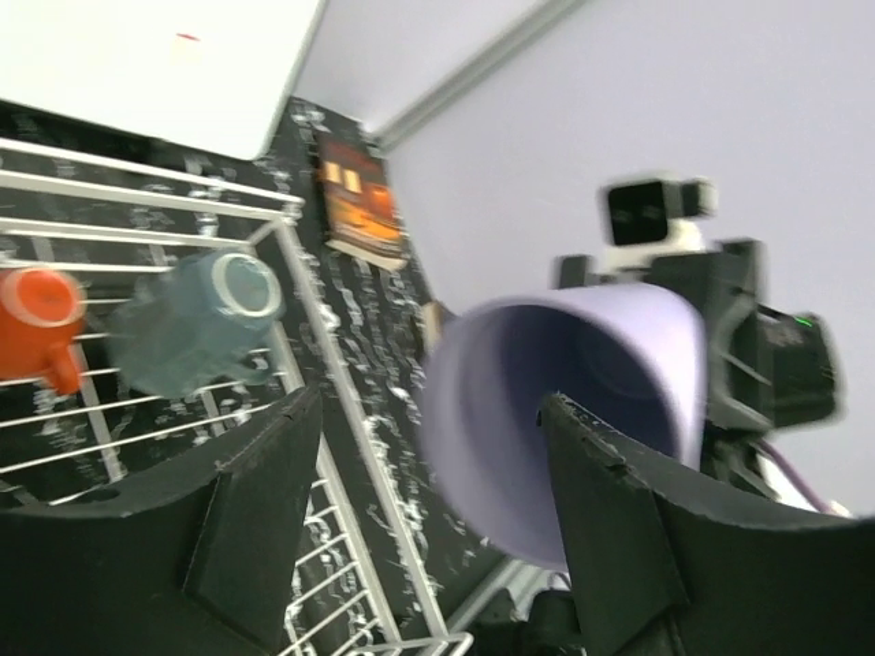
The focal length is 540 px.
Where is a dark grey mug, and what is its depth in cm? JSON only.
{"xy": [192, 328], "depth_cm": 33.9}
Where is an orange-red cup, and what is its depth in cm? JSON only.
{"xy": [38, 336], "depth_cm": 30.1}
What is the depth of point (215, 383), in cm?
48.7
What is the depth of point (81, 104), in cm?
45.2
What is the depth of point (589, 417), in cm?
12.1
